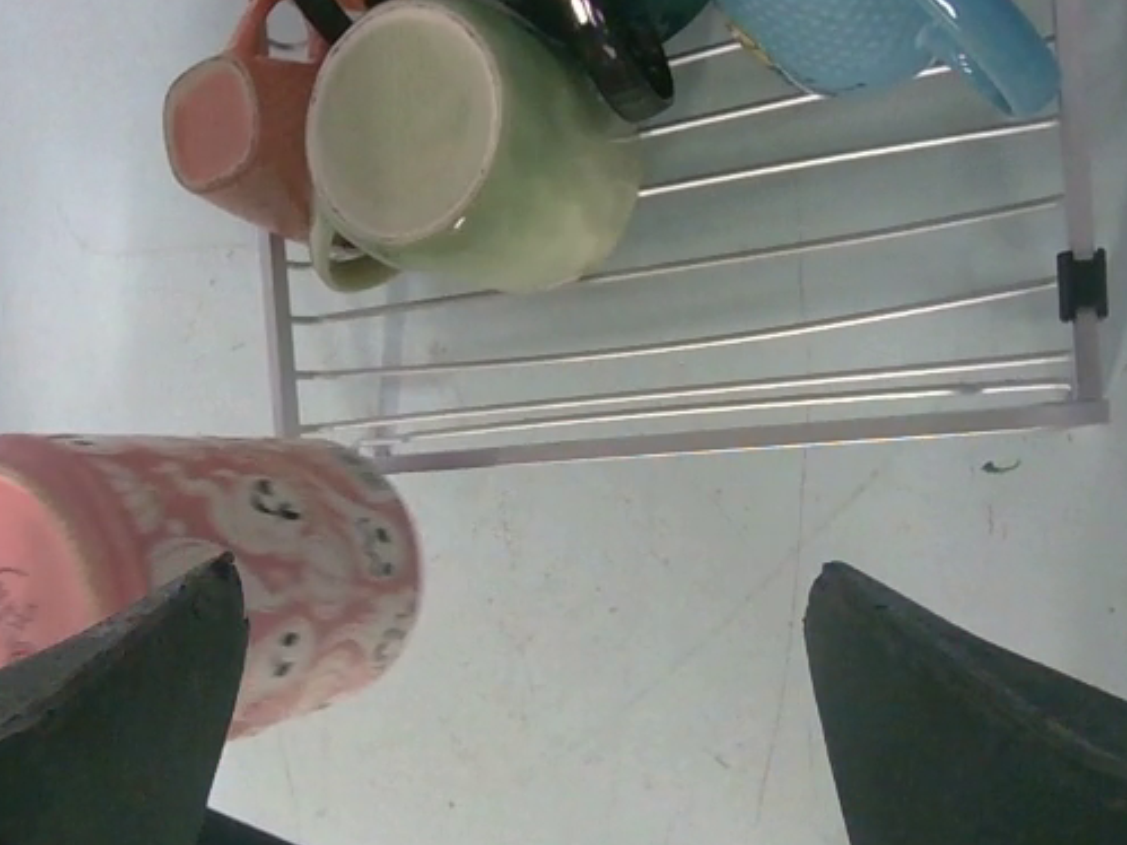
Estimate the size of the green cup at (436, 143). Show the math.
Real size ≈ 10.8 cm
Edges: (308, 142), (633, 146)
Apparent size = √((633 − 308)² + (146 − 142)²) = 325 px
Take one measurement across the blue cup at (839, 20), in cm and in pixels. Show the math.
Real size ≈ 7.6 cm
Edges: (732, 20), (1028, 20)
Apparent size = 1028 − 732 = 296 px
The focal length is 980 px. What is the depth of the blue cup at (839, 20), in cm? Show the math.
Distance = focal length × real size ÷ apparent size = 980 × 7.6 ÷ 296 = 25.2 cm
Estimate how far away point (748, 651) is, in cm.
39.4
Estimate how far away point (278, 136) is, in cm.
32.2
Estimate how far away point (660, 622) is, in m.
0.411
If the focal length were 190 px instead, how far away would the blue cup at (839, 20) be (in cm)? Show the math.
Distance = focal length × real size ÷ apparent size = 190 × 7.6 ÷ 296 = 4.9 cm
